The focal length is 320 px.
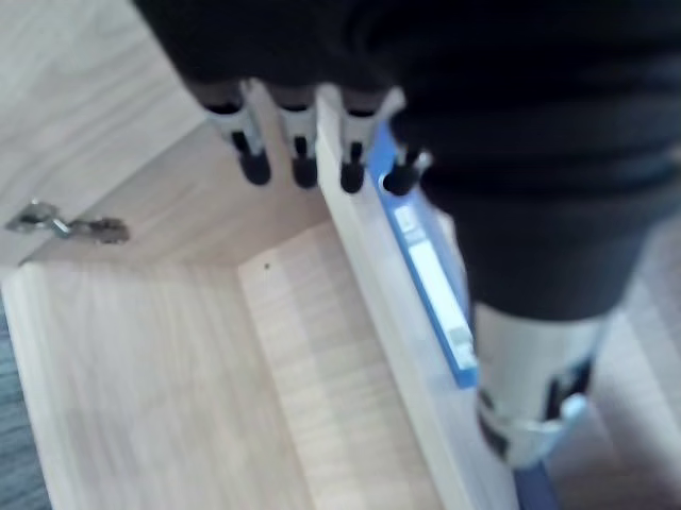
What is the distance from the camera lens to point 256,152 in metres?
0.127

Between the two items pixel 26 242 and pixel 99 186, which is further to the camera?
pixel 26 242

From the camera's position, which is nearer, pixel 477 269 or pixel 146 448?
pixel 477 269

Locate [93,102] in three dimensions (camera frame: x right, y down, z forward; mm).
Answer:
(-179, -112, 224)

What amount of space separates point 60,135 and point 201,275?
381mm

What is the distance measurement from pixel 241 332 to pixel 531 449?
62.2cm

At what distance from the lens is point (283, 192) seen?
454 mm

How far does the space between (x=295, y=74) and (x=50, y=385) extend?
47.0 cm

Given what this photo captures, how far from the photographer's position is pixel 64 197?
30.3cm

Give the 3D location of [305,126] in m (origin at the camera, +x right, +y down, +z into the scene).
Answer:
(-0.016, -0.051, 0.121)

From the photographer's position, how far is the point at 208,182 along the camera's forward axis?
14.06 inches

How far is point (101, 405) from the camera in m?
0.385

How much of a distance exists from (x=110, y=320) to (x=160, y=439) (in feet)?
0.564

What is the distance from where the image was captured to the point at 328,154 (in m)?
0.248

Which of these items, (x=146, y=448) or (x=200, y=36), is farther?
(x=146, y=448)

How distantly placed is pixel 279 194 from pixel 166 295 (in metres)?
0.252

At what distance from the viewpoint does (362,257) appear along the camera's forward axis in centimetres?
23.4

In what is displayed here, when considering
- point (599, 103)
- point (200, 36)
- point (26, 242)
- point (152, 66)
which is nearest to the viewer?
point (599, 103)

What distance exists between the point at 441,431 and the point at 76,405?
1.331 ft

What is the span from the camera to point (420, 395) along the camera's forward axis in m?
0.216

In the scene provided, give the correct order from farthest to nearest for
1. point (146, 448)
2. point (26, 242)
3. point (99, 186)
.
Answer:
point (146, 448) → point (26, 242) → point (99, 186)

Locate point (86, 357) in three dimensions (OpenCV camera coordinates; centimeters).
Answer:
(-32.0, 11.6, 39.1)

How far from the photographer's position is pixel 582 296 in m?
0.047
